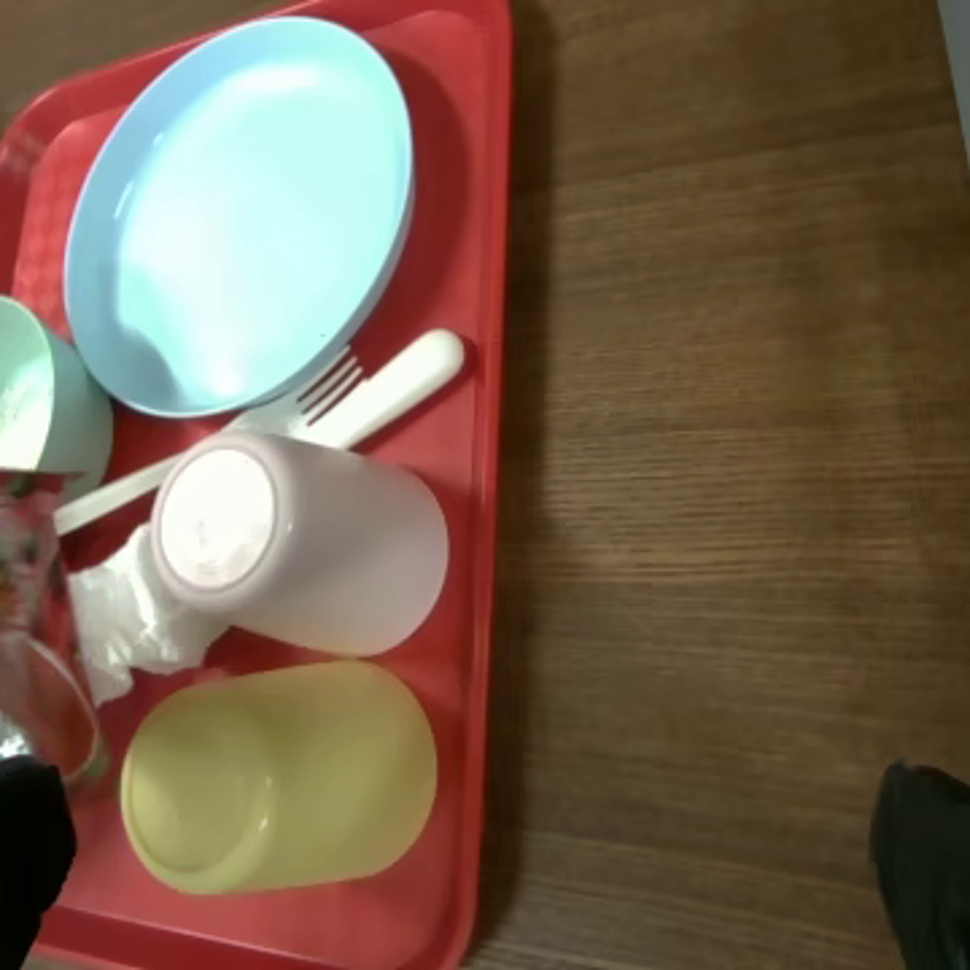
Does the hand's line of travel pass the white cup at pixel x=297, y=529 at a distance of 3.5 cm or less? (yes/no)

No.

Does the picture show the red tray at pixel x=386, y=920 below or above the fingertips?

Below.

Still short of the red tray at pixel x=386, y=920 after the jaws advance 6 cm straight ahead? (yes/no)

Yes.

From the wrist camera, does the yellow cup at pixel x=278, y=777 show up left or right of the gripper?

Left.

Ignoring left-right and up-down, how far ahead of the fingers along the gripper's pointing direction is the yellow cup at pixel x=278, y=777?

11.0 cm.

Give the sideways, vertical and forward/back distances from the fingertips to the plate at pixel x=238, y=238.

Left: 10.7 cm, then up: 0.8 cm, then forward: 33.2 cm.

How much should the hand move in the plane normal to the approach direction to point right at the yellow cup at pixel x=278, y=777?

Left: 5.3 cm, then down: 10.0 cm.

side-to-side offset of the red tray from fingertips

Left: 3.0 cm.

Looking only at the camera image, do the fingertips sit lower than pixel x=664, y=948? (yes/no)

No.

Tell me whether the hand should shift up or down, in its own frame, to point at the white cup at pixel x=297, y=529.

Down.

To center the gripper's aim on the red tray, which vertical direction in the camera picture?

Down.

